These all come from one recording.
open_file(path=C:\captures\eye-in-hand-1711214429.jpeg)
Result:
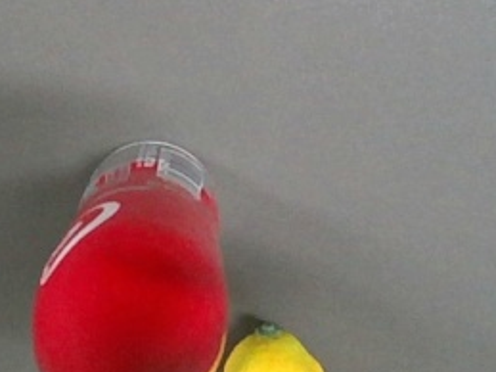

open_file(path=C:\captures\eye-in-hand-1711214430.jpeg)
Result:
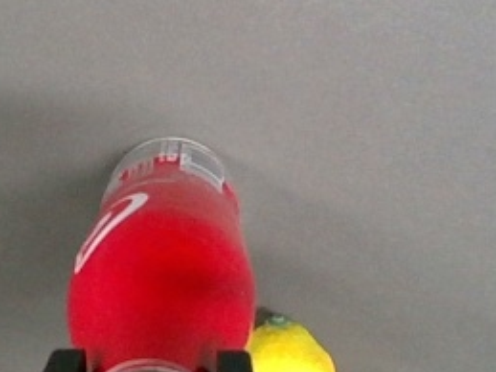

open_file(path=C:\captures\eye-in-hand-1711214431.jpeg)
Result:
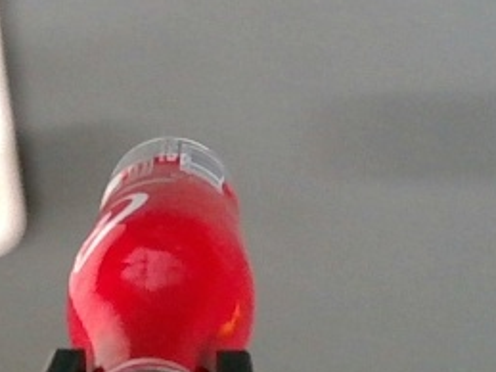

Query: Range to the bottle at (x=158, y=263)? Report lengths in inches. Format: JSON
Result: {"estimate_in": 6.7}
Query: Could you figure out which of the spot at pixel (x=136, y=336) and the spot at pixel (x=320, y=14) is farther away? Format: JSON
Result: {"estimate": "spot at pixel (x=320, y=14)"}
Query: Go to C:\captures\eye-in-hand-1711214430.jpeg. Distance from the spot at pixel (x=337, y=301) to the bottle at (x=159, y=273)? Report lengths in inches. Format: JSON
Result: {"estimate_in": 6.0}
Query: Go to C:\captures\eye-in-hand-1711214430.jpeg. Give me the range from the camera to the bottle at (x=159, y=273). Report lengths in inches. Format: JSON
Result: {"estimate_in": 6.8}
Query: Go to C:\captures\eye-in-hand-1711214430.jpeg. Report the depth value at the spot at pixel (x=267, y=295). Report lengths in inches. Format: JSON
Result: {"estimate_in": 12.1}
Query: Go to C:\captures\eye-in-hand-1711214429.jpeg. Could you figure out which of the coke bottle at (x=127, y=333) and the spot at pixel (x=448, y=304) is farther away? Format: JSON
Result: {"estimate": "spot at pixel (x=448, y=304)"}
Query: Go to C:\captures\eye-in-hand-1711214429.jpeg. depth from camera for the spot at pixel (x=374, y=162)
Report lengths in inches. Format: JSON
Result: {"estimate_in": 11.5}
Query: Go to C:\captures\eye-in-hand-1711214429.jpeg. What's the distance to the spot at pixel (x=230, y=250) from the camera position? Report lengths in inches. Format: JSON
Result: {"estimate_in": 11.7}
